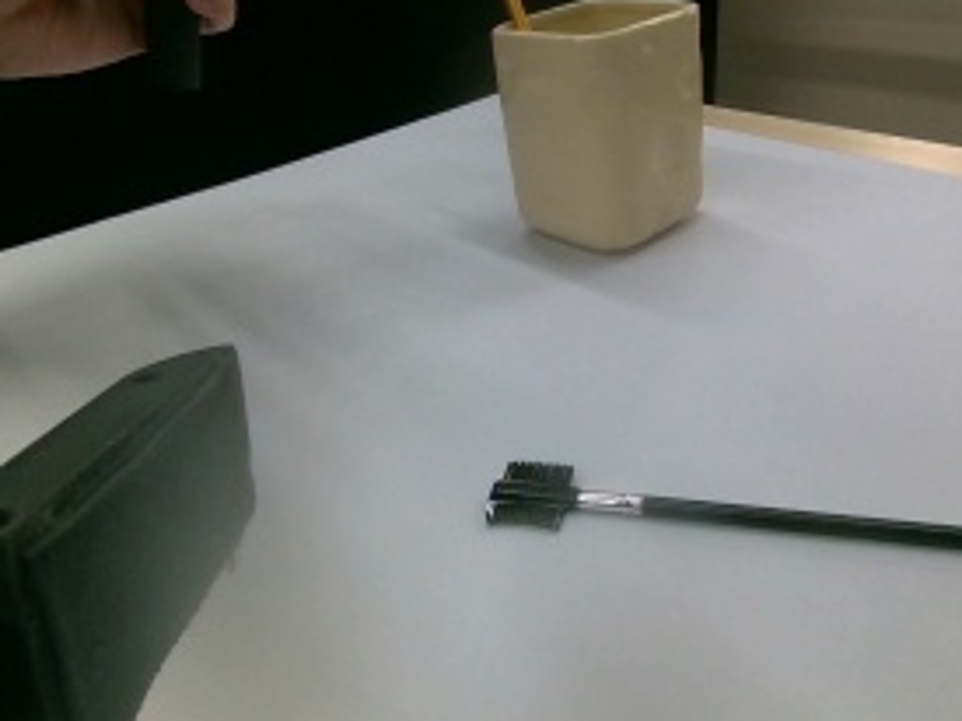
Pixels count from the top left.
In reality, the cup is 10 cm wide.
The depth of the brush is 23 cm.
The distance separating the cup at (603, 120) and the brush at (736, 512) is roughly 19 cm.
